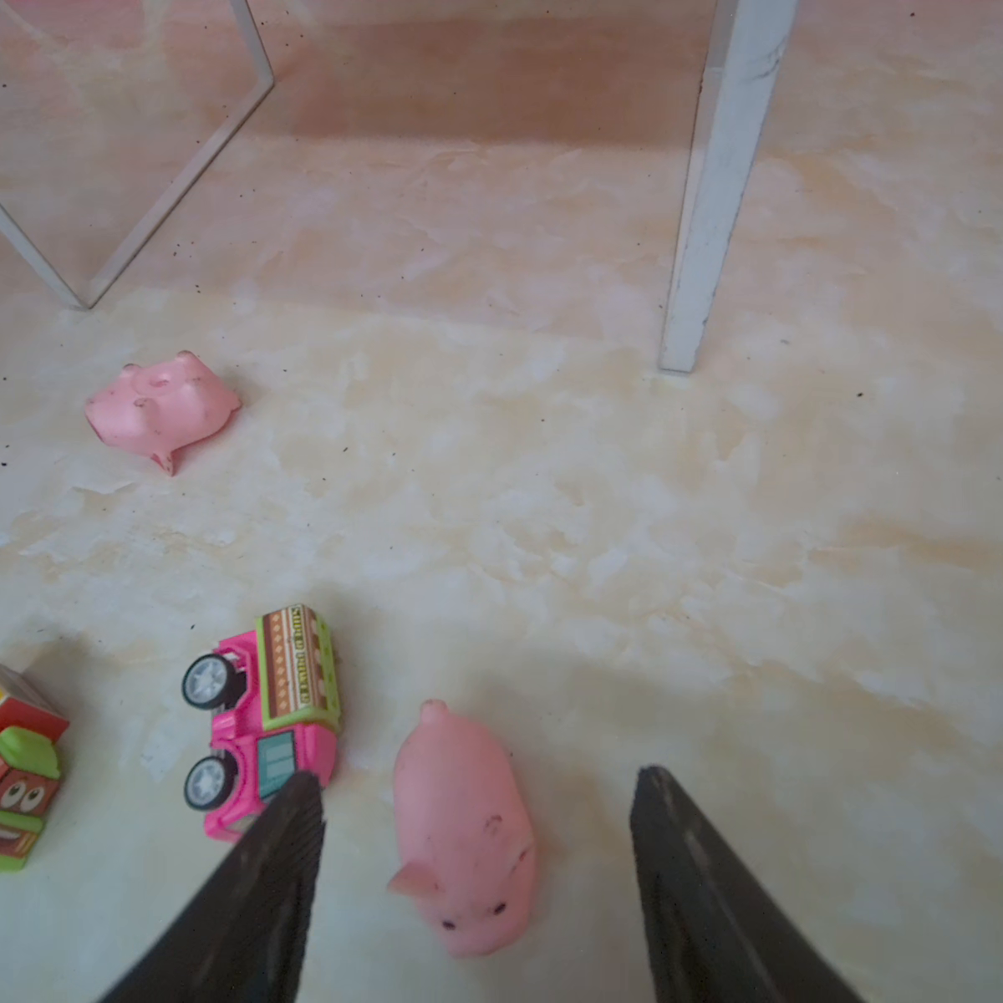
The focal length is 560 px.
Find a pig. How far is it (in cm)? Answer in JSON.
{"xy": [465, 834], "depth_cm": 12.9}
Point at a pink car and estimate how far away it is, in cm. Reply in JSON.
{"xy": [264, 721], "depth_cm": 14.0}
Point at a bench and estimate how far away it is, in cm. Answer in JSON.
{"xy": [723, 168], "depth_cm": 14.6}
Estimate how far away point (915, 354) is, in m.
0.201
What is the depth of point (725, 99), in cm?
13.3
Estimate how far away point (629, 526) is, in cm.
18.3
